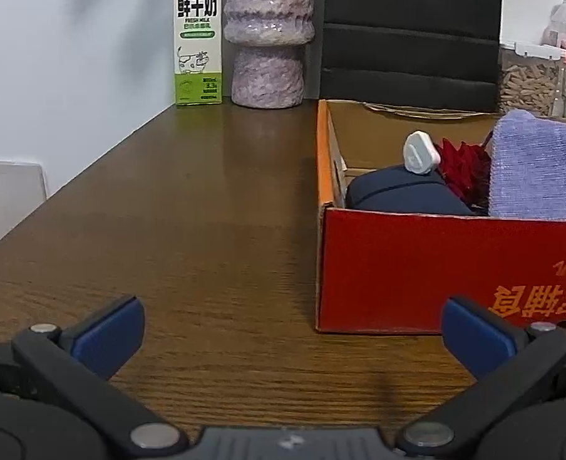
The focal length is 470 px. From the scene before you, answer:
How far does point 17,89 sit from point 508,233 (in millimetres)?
927

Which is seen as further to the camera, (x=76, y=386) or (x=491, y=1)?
(x=491, y=1)

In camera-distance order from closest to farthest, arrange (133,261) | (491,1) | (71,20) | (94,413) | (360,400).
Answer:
(94,413) → (360,400) → (133,261) → (491,1) → (71,20)

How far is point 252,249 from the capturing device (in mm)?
309

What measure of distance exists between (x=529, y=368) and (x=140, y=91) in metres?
0.808

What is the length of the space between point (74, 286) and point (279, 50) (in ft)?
1.539

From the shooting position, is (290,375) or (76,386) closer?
(76,386)

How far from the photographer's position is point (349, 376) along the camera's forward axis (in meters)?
0.208

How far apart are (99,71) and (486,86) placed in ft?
2.144

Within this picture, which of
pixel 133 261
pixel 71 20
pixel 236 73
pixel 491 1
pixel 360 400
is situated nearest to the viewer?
pixel 360 400

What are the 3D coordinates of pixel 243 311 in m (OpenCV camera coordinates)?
(-0.022, 0.045, 0.252)

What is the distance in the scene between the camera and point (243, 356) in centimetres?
22.0

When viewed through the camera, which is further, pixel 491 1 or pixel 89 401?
pixel 491 1

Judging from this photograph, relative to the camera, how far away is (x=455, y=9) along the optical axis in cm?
55.3

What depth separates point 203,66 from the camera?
652 mm

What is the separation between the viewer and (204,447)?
0.059 m

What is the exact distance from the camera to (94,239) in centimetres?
31.6

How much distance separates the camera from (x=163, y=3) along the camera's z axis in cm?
70.1

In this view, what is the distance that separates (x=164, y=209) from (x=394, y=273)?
0.692 feet

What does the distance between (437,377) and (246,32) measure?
53.5 cm

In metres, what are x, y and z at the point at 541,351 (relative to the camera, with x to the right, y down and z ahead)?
(0.053, 0.026, 0.083)

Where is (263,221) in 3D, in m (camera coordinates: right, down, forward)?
(-0.015, -0.006, 0.347)

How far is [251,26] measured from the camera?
0.594 meters
